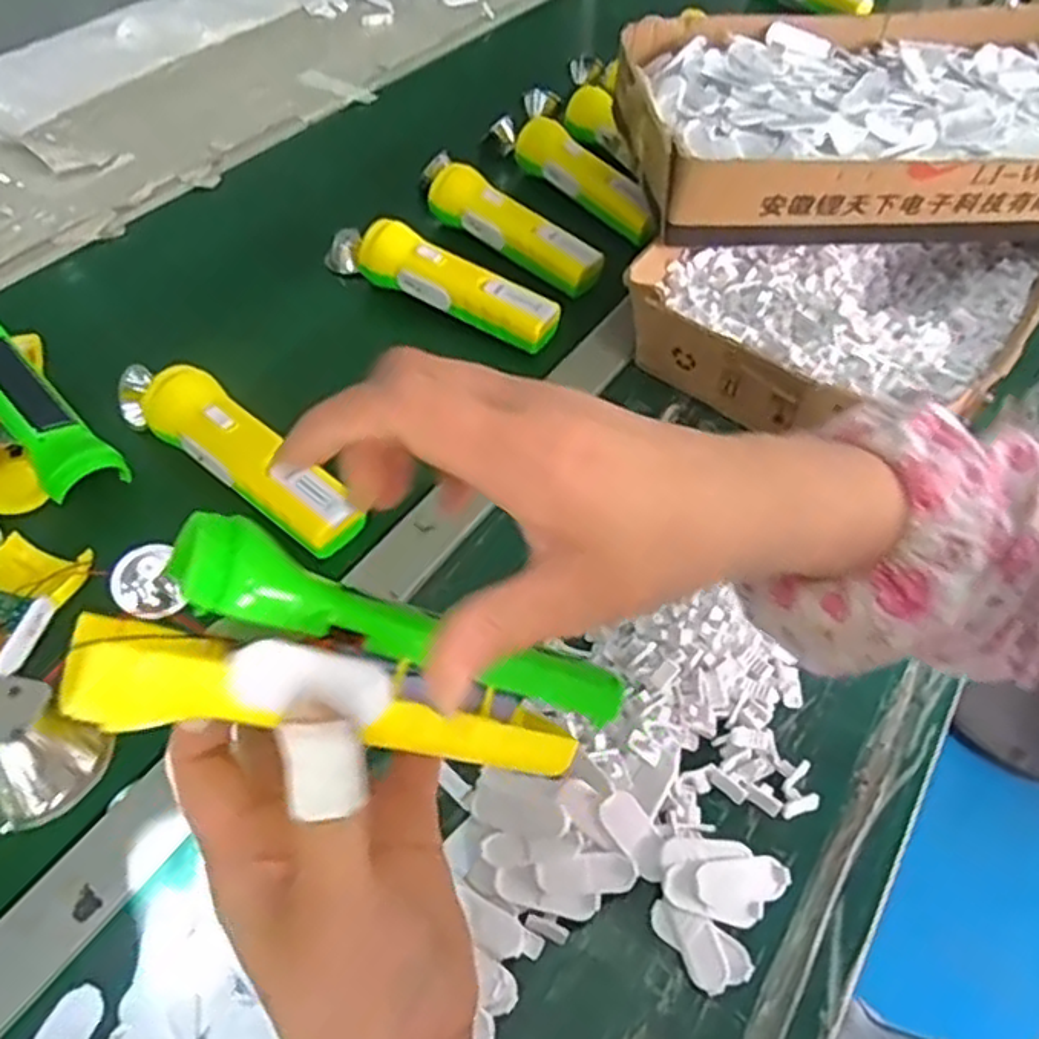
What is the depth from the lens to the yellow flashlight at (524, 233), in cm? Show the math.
Edge pixels: (422, 172), (593, 285)
Physical size across the view: about 17.9 cm
Size in pixels = sqrt((593 - 422)^2 + (285 - 172)^2) = 205 px
Focal length: about 860 px
Distance from the camera = focal length * physical size / size in pixels = 860 * 17.9 / 205 = 75.1 cm
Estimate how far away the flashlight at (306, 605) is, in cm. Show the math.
Edge pixels: (75, 629), (623, 683)
Physical size across the view: about 18.0 cm
Size in pixels = sqrt((623 - 75)^2 + (683 - 629)^2) = 551 px
Distance from the camera = focal length * physical size / size in pixels = 860 * 18.0 / 551 = 28.1 cm
